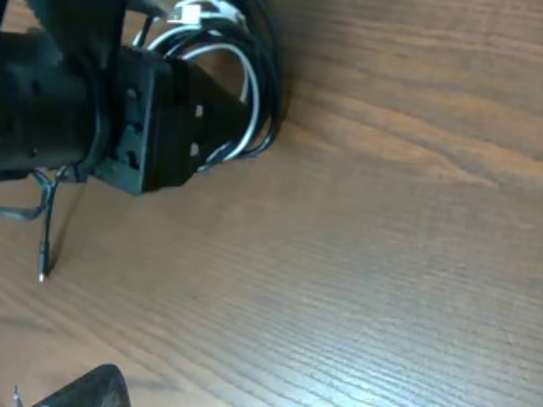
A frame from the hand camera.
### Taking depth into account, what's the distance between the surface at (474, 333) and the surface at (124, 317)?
Roughly 0.245 m.

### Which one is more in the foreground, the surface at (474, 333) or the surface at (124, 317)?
Should be the surface at (474, 333).

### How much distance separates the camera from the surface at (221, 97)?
About 0.318 m from the camera.

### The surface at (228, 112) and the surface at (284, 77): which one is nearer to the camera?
The surface at (228, 112) sits closer.

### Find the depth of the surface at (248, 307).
0.363 m or so.

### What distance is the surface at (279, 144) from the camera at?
I'd say 0.375 m.

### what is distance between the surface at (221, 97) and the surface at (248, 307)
The distance is about 0.136 m.

